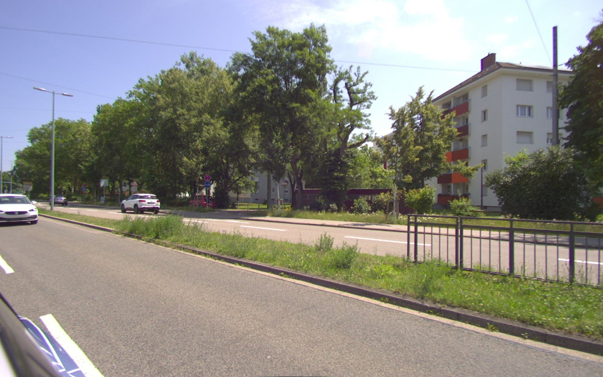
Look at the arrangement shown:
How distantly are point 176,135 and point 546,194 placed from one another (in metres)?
40.1

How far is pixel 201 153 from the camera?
34452 millimetres

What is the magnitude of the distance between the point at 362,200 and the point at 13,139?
46.4 meters

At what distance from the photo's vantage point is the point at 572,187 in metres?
16.1

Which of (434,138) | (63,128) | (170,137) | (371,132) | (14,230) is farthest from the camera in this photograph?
(63,128)

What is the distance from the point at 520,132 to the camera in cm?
3227

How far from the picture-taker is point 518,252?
26.2ft

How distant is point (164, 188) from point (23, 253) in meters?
38.5

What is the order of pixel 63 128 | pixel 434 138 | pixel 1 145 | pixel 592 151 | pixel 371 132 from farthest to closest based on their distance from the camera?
pixel 63 128 → pixel 1 145 → pixel 371 132 → pixel 434 138 → pixel 592 151

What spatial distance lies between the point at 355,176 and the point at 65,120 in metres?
72.3

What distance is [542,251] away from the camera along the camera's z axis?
8506 mm

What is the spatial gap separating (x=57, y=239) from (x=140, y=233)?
2.61 meters

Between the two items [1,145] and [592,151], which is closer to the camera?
[592,151]

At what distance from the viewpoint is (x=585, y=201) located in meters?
15.1

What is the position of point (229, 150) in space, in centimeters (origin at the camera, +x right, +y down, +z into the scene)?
(-686, -372, 3208)

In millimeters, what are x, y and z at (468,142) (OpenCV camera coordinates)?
(20686, -5241, 37783)

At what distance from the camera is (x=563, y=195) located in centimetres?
1556

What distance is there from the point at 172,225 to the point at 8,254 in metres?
3.82

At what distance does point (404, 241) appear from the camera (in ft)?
32.5

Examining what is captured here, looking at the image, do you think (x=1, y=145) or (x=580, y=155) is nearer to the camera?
(x=580, y=155)

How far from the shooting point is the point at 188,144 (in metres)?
39.1

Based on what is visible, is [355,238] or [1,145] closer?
[355,238]

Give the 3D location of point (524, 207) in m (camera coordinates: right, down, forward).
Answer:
(11.96, 1.02, 16.42)
